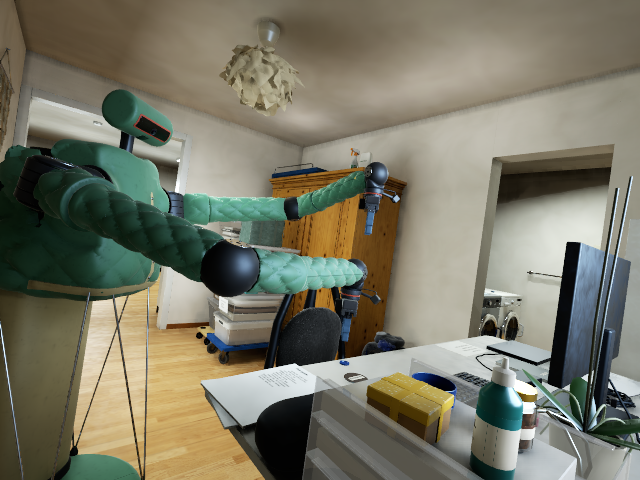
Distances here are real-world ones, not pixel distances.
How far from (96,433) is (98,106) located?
2.720 m

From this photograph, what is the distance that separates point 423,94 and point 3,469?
292.6 centimetres

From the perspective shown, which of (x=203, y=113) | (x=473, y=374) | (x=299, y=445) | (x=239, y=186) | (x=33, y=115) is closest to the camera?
(x=299, y=445)

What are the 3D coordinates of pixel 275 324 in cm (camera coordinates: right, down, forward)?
(-18.0, 34.1, 130.5)

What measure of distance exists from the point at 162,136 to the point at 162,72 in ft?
6.911

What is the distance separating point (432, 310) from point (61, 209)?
8.332 ft

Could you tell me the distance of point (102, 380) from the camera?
226.0cm

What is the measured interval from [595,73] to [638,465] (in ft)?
7.081

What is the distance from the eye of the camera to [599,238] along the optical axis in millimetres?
3511

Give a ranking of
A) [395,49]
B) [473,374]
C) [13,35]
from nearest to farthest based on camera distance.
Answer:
[473,374] → [395,49] → [13,35]

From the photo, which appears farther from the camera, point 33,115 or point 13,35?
point 33,115

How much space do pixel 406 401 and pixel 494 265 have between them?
4492mm

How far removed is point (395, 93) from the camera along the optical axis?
8.308ft

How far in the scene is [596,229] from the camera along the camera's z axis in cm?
353.9

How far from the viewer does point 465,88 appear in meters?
2.316

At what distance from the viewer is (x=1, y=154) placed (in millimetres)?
2281

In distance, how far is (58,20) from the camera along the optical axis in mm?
2171

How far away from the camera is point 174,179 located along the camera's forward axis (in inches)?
305.22

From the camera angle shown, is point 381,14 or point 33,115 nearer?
point 381,14

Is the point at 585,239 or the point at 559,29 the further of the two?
the point at 585,239

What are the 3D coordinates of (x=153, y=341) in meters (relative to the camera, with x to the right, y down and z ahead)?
(-1.597, 0.973, 3.101)

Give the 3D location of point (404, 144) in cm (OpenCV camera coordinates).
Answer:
(80.2, -90.7, 307.0)

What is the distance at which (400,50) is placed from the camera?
6.506 feet
